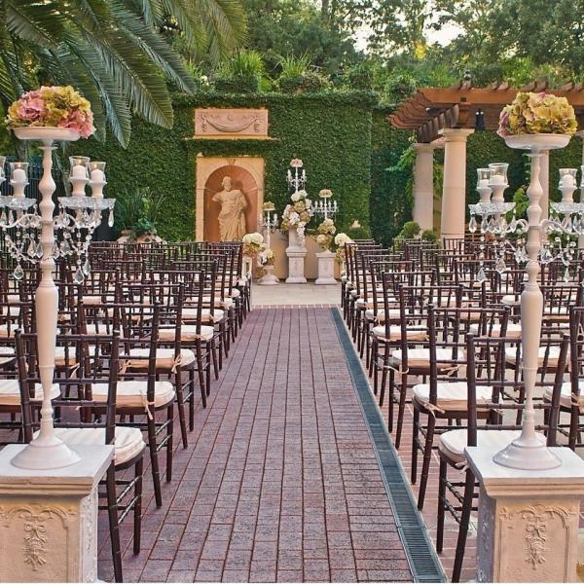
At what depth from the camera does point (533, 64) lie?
2553cm

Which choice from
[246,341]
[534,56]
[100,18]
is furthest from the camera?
[534,56]

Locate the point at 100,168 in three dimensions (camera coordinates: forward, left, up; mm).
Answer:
(6656, 1421, 915)

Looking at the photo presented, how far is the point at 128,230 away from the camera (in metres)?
18.8

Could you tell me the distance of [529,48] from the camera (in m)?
25.7

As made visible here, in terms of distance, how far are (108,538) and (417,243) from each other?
9.39 metres

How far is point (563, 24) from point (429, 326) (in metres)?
23.0

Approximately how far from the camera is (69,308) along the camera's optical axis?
21.0 feet

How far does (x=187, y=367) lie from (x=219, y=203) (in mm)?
14074

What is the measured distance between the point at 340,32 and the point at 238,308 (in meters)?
19.2

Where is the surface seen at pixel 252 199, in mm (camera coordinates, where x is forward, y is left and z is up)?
(19438, 855, 2016)

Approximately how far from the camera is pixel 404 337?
5.43 m

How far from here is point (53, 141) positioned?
11.4ft

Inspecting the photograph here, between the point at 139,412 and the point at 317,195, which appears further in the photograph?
the point at 317,195

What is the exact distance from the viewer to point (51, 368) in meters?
3.30

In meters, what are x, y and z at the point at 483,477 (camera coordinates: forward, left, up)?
(3.11, -0.66, -0.64)

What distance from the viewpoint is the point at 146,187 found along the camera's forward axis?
19.5m

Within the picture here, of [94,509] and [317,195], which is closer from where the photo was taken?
[94,509]

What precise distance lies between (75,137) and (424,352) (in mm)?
3105

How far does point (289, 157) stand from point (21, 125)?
16.3m

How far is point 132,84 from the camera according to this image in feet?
30.1

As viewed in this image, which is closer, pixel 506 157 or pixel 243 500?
pixel 243 500

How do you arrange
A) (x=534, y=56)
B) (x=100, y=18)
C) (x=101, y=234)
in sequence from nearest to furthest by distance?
(x=100, y=18)
(x=101, y=234)
(x=534, y=56)
